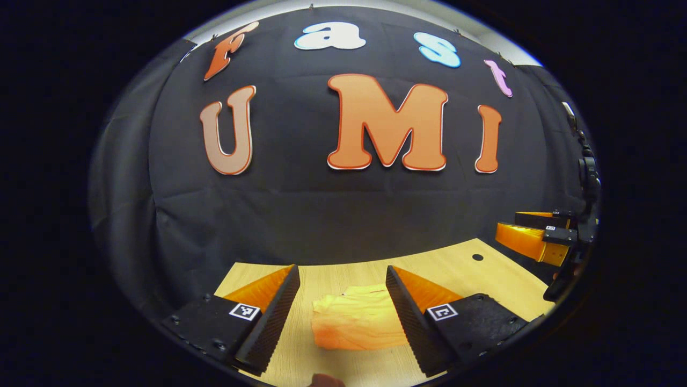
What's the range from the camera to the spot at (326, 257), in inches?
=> Roughly 23.1 inches
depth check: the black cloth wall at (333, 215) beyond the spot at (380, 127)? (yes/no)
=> Yes
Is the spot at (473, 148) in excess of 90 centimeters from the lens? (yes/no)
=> No
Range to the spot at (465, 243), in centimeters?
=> Roughly 66.6 centimeters
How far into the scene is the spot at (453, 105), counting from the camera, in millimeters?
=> Roughly 418 millimeters
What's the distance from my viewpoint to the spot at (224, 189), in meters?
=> Roughly 0.492 meters
